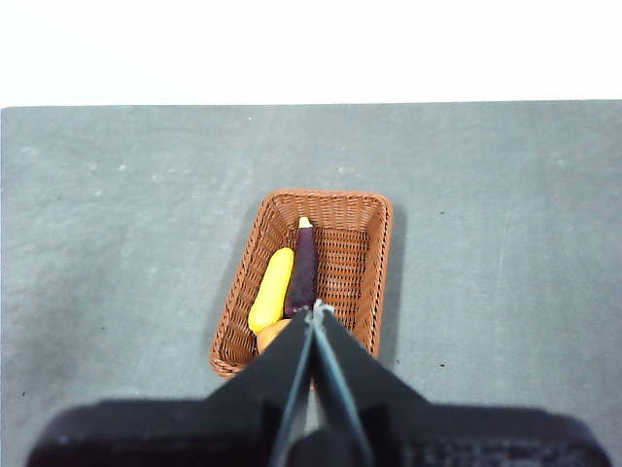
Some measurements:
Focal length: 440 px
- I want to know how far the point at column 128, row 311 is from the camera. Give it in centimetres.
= 62.5
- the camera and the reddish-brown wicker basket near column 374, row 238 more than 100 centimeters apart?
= No
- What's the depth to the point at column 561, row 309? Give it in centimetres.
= 55.4
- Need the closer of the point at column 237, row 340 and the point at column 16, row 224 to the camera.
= point at column 237, row 340
